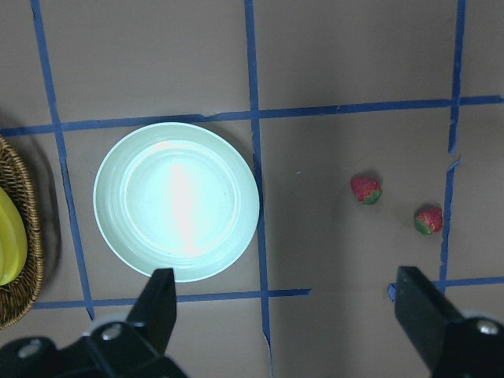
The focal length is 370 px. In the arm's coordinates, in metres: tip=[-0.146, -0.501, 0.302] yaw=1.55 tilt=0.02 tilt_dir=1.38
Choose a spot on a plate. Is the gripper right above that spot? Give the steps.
Plate: pixel (176, 197)
Where the gripper would land: (268, 167)
Gap right in the picture ≈ -0.115 m
Gap up in the picture ≈ -0.033 m
Picture right, in the arm's axes = (cos(yaw), sin(yaw)) = (cos(1.55), sin(1.55)) = (0.021, 1.000)
Picture up, in the arm's axes = (-sin(yaw), cos(yaw)) = (-1.000, 0.021)
Move = gap right × picture right + gap up × picture up = -0.115 × (0.021, 1.000) + (-0.033) × (-1.000, 0.021) = (0.031, -0.116) m
Goal = tip + move = (-0.146, -0.501) + (0.031, -0.116) = (-0.115, -0.617) m
Length of the move = √(0.031² + (-0.116)²) = 0.120 m
Lined up (within 0.02 m)? 0.120 ≥ 0.02, so no
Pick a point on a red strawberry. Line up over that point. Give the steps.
Red strawberry: pixel (366, 188)
Where the gripper would land: (268, 167)
Gap right in the picture ≈ 0.115 m
Gap up in the picture ≈ -0.023 m
Picture right, in the arm's axes = (cos(yaw), sin(yaw)) = (cos(1.55), sin(1.55)) = (0.021, 1.000)
Picture up, in the arm's axes = (-sin(yaw), cos(yaw)) = (-1.000, 0.021)
Move = gap right × picture right + gap up × picture up = 0.115 × (0.021, 1.000) + (-0.023) × (-1.000, 0.021) = (0.025, 0.115) m
Goal = tip + move = (-0.146, -0.501) + (0.025, 0.115) = (-0.121, -0.386) m
Length of the move = √(0.025² + 0.115²) = 0.118 m
Lined up to begin with (within 0.02 m)? 0.118 ≥ 0.02, so no
